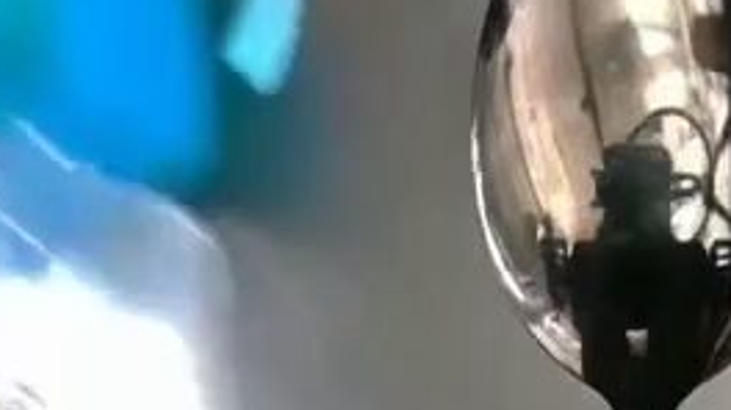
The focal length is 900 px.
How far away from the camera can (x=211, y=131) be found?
15.61 inches

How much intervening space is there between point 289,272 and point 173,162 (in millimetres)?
76

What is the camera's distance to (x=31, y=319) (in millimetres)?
461

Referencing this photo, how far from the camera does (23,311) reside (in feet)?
1.535

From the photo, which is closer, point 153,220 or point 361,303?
point 361,303

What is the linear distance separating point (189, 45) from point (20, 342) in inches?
6.66

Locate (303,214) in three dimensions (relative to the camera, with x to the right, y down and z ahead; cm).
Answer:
(-2.1, 0.4, 34.5)

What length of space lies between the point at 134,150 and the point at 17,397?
154mm

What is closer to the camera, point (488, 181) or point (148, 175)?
point (488, 181)

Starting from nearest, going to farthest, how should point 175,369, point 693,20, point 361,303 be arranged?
point 693,20, point 361,303, point 175,369

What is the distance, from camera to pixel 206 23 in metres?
0.419

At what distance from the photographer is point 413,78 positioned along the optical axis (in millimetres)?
321

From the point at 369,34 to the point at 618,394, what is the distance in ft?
0.853

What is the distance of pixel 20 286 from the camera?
47.6cm

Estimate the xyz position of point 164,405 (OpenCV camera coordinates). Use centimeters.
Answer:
(-7.9, 8.2, 37.6)

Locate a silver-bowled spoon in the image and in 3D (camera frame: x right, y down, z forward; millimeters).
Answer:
(641, 112), at (29, -10, 92)

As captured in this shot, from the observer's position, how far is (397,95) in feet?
1.064

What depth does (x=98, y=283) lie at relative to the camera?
1.410 ft
